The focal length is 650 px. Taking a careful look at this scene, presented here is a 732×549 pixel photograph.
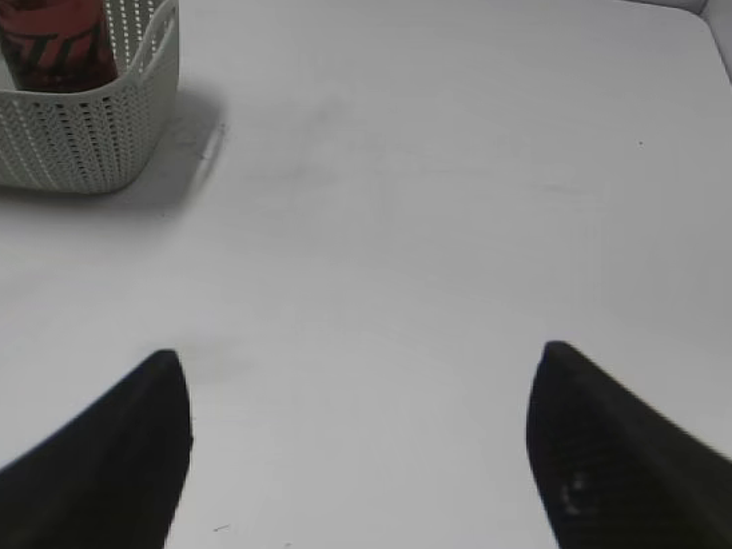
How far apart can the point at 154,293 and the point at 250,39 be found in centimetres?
26.2

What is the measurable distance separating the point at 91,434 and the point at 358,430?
0.249 m

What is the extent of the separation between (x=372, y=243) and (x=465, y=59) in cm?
21.9

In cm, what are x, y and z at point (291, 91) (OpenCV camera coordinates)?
(-5.6, -13.9, 49.7)

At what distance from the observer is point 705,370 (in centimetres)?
36.3

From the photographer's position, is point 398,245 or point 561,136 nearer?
point 398,245

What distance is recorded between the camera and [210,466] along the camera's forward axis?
1.025ft

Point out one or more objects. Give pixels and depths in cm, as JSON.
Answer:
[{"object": "cola", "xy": [54, 28], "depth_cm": 33.2}, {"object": "basket", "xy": [68, 135], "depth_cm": 36.3}]

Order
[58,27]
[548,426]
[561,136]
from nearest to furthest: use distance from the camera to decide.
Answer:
[548,426], [58,27], [561,136]

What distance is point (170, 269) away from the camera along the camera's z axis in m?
0.384

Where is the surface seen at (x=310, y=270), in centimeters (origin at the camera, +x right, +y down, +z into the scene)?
(-3.3, -0.2, 39.0)

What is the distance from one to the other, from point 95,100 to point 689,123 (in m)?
0.418

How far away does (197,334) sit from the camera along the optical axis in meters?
0.358

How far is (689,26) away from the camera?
1.935 feet

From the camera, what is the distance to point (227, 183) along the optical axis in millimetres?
432

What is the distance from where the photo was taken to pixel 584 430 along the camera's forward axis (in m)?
0.098

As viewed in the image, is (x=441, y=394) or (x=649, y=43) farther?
(x=649, y=43)

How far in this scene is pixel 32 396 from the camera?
0.329 m
